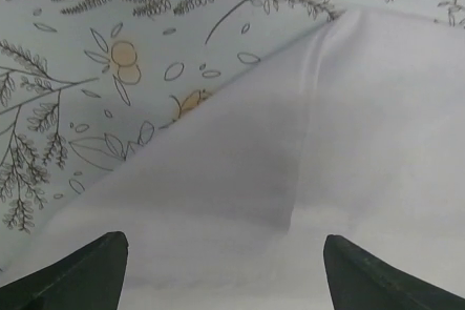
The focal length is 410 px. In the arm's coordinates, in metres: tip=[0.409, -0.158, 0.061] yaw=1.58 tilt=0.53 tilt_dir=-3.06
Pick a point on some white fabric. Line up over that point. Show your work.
White fabric: at (411, 138)
Spot straight below the gripper: (228, 202)
Offset right in the picture ≈ 0.076 m
Offset up in the picture ≈ 0.031 m
Picture right, in the arm's axes = (cos(yaw), sin(yaw)) = (cos(1.58), sin(1.58)) = (-0.009, 1.000)
Picture up, in the arm's axes = (-sin(yaw), cos(yaw)) = (-1.000, -0.009)
Move = offset right × picture right + offset up × picture up = 0.076 × (-0.009, 1.000) + 0.031 × (-1.000, -0.009) = (-0.032, 0.076) m
New position = tip + move = (0.409, -0.158) + (-0.032, 0.076) = (0.377, -0.082) m
Distance to move = √((-0.032)² + 0.076²) = 0.082 m
Lined up already (within 0.02 m)? 0.082 ≥ 0.02, so no
